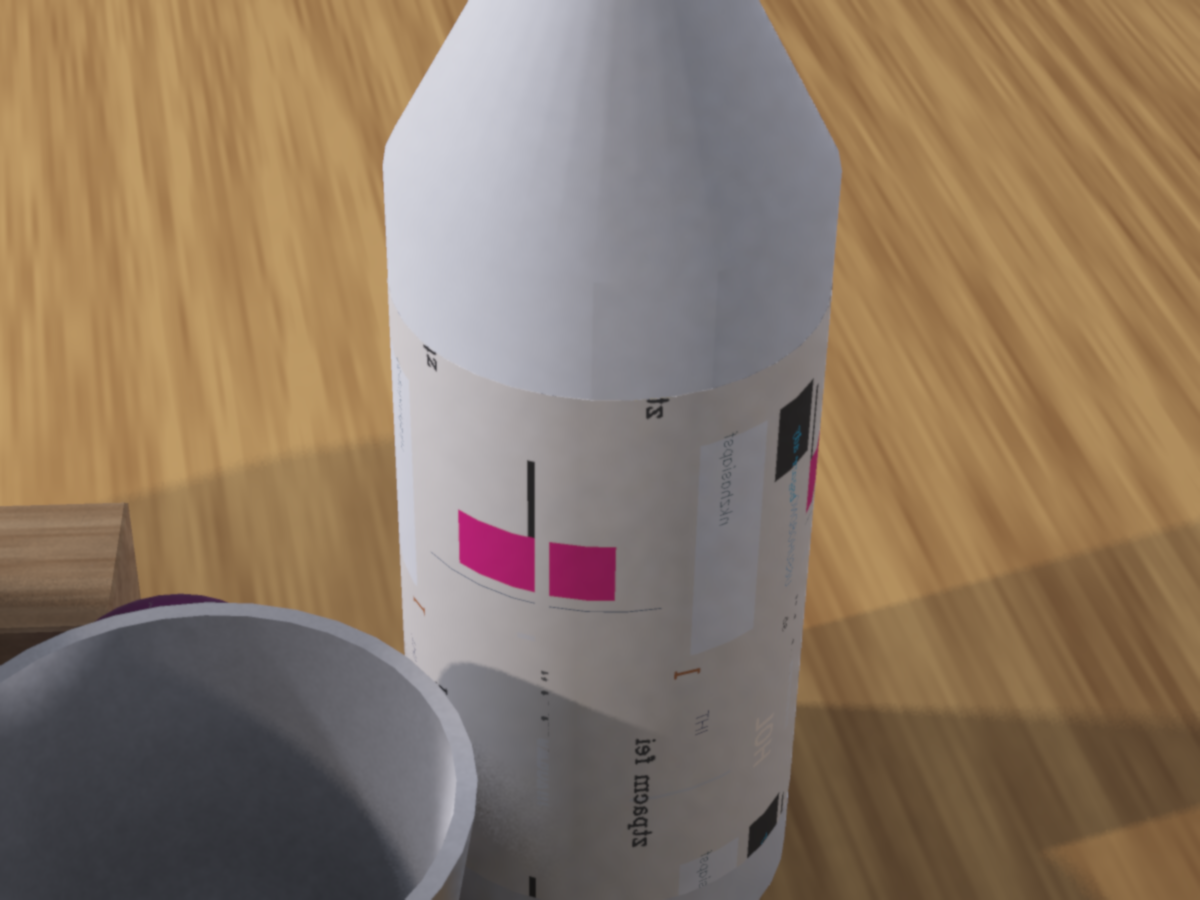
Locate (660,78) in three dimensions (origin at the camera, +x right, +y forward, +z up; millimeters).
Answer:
(8, 334, 52)

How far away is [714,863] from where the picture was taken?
0.416m

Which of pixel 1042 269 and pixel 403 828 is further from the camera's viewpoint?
pixel 1042 269

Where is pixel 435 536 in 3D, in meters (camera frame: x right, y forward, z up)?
(-0.026, 0.382, -0.014)

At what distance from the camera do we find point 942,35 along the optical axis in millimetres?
712

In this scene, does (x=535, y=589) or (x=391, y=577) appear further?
(x=391, y=577)

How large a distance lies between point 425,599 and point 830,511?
0.513ft

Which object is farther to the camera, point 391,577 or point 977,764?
point 391,577

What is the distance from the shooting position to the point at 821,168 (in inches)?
13.96

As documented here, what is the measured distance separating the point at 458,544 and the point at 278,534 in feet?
0.489

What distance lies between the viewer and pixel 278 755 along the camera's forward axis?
381 mm

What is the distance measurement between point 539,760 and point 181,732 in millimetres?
59

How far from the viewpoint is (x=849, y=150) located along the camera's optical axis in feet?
2.152

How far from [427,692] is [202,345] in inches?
9.40

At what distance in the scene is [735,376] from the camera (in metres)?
0.353

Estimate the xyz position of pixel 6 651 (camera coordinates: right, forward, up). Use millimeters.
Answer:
(-111, 445, -38)

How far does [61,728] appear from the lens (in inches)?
14.49

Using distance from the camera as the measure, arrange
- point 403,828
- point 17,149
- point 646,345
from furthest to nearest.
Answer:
point 17,149 → point 403,828 → point 646,345

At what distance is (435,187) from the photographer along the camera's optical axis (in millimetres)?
347

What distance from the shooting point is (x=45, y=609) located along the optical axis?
44.7 cm

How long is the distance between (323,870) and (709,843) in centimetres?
6.8

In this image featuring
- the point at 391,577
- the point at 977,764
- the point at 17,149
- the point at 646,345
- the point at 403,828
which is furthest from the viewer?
the point at 17,149

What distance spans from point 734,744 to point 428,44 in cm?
35.2
